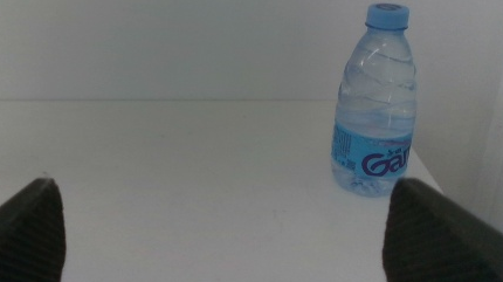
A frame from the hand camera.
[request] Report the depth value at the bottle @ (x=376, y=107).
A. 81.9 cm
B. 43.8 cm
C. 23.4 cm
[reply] B. 43.8 cm
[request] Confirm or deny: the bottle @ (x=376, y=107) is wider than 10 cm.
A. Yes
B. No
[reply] B. No
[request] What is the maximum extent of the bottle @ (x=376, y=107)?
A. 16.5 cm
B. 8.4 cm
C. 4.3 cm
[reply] A. 16.5 cm
